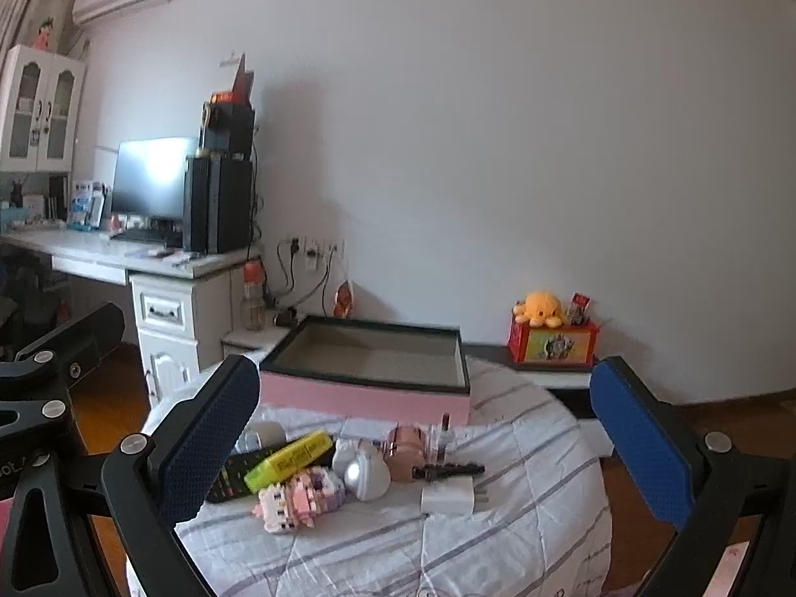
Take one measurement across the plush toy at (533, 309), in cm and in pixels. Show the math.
Physical size: about 18.5 cm
Edges: (513, 309), (561, 309)
Size in the image = 561 - 513 = 48 px
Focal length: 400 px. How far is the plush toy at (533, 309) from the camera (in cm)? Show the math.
Distance = focal length * physical size / size in the image = 400 * 18.5 / 48 = 154.2 cm
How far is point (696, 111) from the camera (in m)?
1.507
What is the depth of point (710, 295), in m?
1.582
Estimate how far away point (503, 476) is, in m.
0.369
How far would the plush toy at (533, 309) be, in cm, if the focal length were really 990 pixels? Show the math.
Distance = focal length * physical size / size in the image = 990 * 18.5 / 48 = 381.6 cm
